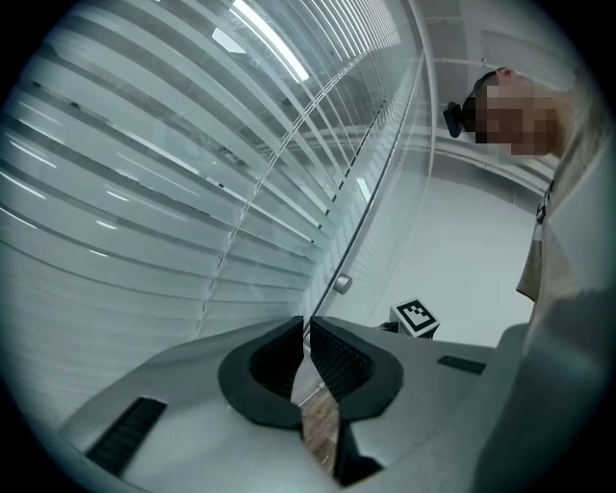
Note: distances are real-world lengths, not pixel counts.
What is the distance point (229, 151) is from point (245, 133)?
2.0 centimetres

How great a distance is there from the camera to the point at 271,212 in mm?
138

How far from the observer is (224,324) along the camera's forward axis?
13.8 centimetres

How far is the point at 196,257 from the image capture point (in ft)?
0.323

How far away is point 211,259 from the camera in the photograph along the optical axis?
108mm

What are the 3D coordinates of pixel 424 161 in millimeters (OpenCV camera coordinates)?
(919, -677, 870)

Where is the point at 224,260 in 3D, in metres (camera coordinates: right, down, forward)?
(-0.075, 0.013, 0.118)

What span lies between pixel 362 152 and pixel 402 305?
0.273 metres

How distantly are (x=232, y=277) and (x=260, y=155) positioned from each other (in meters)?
0.114

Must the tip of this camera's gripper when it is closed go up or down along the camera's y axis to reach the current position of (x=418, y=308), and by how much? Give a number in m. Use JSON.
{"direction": "down", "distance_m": 0.052}

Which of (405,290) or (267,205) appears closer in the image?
(267,205)

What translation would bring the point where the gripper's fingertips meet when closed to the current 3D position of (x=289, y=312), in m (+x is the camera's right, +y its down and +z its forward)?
(-0.040, 0.052, 0.108)

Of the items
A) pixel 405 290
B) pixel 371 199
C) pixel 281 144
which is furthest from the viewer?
pixel 405 290

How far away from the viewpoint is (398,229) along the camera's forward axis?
2.362ft

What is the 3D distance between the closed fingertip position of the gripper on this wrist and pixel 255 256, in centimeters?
8.2

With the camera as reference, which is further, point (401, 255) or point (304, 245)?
point (401, 255)

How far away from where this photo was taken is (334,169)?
18.4 cm

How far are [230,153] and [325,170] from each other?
118 mm

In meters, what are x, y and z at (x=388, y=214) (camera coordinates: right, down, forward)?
(0.294, -0.120, 0.493)

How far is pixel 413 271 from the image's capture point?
3.537ft

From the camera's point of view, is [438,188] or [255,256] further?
[438,188]

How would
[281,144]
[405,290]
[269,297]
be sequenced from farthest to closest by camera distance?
[405,290]
[269,297]
[281,144]

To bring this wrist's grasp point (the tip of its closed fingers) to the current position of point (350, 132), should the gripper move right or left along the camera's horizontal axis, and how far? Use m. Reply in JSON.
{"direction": "right", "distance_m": 0.054}

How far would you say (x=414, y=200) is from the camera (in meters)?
0.854

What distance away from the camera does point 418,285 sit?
104.4 cm

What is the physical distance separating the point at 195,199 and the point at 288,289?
0.512 ft

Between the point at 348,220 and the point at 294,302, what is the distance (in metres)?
0.164
